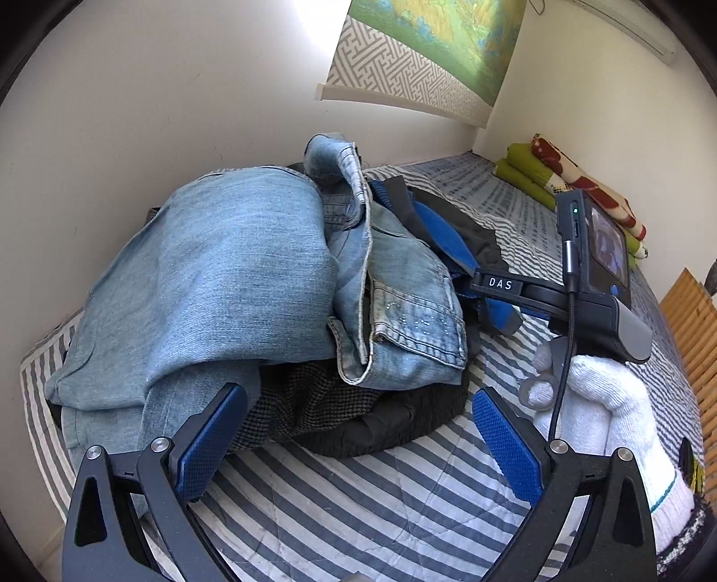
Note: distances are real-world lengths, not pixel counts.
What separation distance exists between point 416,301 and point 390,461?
0.137 m

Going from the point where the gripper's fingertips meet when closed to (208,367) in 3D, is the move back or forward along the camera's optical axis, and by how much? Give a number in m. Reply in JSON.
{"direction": "back", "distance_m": 0.020}

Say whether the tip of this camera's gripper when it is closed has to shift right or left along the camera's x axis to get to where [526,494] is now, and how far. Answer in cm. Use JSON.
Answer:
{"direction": "right", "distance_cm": 5.0}

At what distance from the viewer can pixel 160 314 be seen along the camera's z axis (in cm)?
13.5

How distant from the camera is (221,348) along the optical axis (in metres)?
0.100

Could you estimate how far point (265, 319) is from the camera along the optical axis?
116 mm

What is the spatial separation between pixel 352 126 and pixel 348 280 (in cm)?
48.5

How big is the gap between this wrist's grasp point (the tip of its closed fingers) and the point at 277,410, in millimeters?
56

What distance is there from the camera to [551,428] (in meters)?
0.139

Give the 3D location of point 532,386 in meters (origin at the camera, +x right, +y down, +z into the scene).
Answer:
(0.126, 0.059, 0.168)

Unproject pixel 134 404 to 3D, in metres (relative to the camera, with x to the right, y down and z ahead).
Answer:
(-0.141, 0.062, 0.121)

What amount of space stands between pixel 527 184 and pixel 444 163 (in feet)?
1.445

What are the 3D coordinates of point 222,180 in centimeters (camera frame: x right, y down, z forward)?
(-10.4, -9.5, 17.5)

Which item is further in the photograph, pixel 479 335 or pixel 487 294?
pixel 479 335

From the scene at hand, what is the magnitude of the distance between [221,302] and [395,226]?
24.3 cm

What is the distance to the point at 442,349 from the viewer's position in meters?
0.186

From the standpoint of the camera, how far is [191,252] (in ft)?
0.438

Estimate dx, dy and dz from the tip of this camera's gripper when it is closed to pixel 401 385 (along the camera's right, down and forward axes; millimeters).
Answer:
(26, 15, 35)

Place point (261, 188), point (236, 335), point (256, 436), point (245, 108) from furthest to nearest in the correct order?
1. point (245, 108)
2. point (261, 188)
3. point (256, 436)
4. point (236, 335)

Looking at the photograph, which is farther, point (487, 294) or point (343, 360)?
point (487, 294)

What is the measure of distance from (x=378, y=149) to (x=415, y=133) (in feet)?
0.648

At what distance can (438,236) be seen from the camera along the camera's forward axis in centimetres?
32.6

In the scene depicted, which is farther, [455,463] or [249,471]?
[455,463]

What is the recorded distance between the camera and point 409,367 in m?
0.168

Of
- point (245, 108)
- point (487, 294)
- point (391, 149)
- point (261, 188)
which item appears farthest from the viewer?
point (391, 149)

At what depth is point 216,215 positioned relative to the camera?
14.6 centimetres

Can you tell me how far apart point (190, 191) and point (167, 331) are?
4.71 inches
